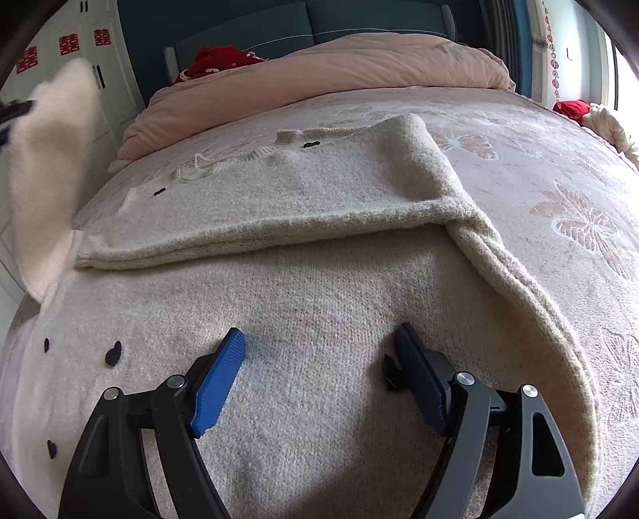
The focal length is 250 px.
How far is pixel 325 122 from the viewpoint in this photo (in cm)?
32.6

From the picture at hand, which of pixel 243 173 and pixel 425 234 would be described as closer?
pixel 425 234

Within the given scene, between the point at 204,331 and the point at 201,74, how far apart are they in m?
1.29

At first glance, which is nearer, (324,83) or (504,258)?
(504,258)

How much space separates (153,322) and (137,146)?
0.89 meters

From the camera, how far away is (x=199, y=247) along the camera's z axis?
6.05 inches

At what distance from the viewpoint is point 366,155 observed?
205 mm

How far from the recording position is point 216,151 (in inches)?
13.46

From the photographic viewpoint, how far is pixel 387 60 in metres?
0.61

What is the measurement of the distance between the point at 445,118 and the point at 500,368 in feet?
1.20

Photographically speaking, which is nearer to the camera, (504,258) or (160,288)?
(504,258)

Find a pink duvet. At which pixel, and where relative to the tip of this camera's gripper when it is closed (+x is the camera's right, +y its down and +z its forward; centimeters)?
[319,79], offset (-0.2, -62.3, 47.8)

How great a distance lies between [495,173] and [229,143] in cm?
38.7

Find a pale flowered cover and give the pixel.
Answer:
(559, 191)

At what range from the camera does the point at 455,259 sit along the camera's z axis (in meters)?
0.12

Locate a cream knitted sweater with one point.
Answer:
(319, 288)

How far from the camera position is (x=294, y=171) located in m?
0.21

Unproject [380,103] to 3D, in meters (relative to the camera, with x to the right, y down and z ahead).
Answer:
(0.118, -0.318, 0.394)

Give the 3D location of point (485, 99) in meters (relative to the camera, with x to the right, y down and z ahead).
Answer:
(0.467, -0.476, 0.454)

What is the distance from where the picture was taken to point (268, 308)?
0.403ft
